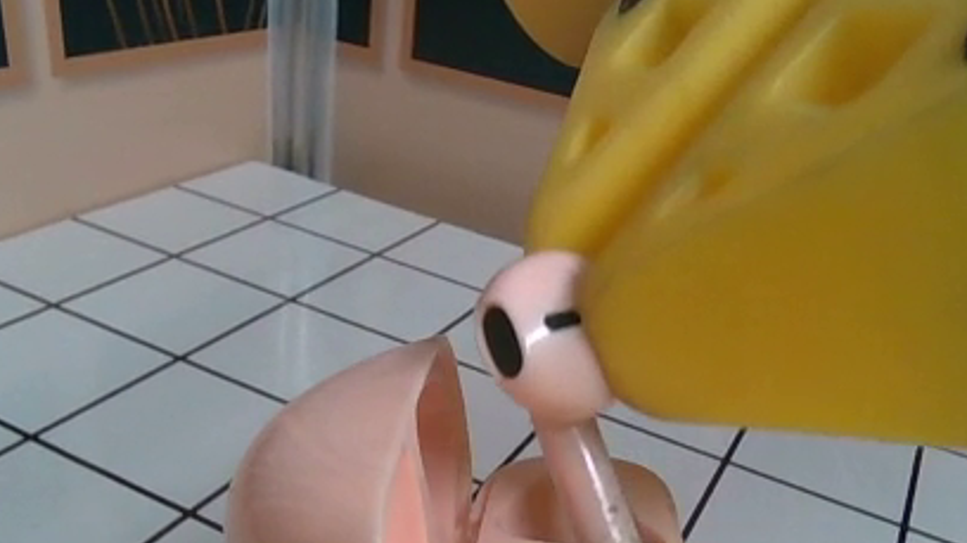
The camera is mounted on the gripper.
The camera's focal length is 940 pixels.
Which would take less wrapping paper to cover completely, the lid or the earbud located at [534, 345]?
the earbud
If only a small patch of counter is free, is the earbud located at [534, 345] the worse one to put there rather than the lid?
no
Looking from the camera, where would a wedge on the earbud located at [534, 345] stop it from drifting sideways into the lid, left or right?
left
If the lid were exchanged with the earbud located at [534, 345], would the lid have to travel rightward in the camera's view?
yes
